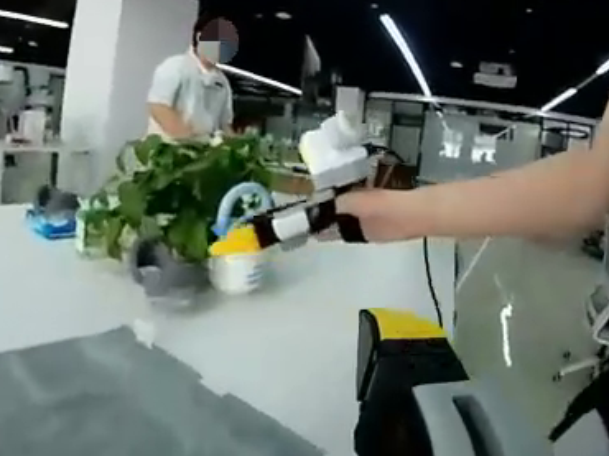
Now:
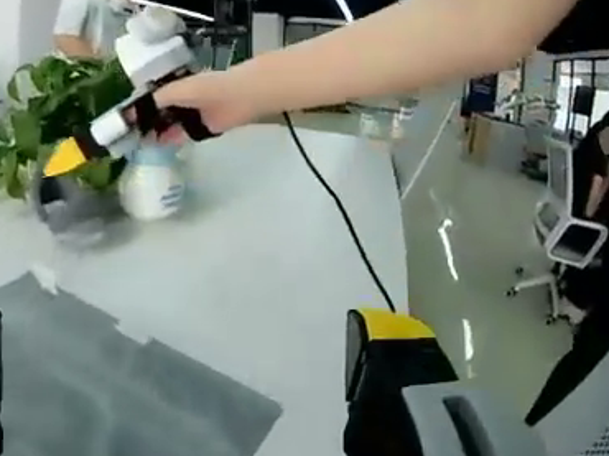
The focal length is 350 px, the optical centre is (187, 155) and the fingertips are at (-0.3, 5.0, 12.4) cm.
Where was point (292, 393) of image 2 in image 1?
[334, 444]
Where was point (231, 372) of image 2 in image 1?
[289, 423]
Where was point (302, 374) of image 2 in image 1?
[344, 430]
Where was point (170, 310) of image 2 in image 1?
[246, 370]
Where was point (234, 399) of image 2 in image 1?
[288, 443]
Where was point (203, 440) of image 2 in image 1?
out of view
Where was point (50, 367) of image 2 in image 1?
[141, 405]
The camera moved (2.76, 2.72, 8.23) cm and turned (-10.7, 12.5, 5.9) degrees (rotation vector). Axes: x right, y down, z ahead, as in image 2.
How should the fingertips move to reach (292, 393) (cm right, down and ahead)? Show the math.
Match in image 1: (334, 444)
Lens distortion: too large to triangulate
Estimated depth ≈ 23.9 cm
Right of the camera ≈ 9.1 cm
Down from the camera ≈ 20.5 cm
Offset = (right, down, depth) - fingertips = (9.1, 20.5, 23.9) - (-0.3, 5.0, 12.4) = (9.4, 15.5, 11.5) cm
Between the fingers? no
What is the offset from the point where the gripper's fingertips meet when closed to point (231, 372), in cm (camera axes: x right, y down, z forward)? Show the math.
Match in image 1: (289, 423)
Lens distortion: too large to triangulate
Estimated depth ≈ 26.7 cm
Right of the camera ≈ 4.0 cm
Down from the camera ≈ 19.4 cm
Offset = (right, down, depth) - fingertips = (4.0, 19.4, 26.7) - (-0.3, 5.0, 12.4) = (4.3, 14.4, 14.3) cm
Between the fingers? no
